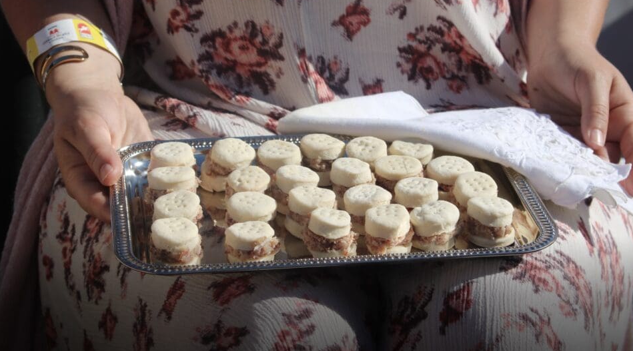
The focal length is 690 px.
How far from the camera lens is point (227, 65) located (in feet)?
3.42

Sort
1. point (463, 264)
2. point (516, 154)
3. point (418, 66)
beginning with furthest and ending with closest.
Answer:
1. point (418, 66)
2. point (516, 154)
3. point (463, 264)

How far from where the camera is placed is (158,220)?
796mm

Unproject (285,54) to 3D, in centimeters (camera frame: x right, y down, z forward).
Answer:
(-5, -18, 103)

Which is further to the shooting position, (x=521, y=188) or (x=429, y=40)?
(x=429, y=40)

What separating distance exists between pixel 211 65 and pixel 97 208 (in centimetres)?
31

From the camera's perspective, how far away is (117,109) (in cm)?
92

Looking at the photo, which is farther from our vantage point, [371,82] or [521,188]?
[371,82]

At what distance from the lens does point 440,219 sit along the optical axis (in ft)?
2.62

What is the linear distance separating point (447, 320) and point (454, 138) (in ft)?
0.94

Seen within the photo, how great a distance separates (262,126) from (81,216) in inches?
12.0

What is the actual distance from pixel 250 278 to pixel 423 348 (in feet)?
0.67

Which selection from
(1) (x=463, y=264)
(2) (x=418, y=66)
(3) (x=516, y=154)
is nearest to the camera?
(1) (x=463, y=264)

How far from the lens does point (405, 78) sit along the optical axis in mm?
1094

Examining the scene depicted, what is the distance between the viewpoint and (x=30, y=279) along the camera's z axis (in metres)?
0.97

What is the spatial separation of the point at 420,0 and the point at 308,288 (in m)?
0.51

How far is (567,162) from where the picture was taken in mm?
906

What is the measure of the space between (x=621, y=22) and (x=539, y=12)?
4.01 ft

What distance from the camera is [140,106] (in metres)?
1.08

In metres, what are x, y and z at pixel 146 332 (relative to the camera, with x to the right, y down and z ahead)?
(-0.18, 0.17, 0.75)

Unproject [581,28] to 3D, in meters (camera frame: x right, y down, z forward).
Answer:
(0.42, -0.23, 1.10)

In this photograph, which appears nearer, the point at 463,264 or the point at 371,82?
the point at 463,264

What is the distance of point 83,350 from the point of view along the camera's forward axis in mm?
856
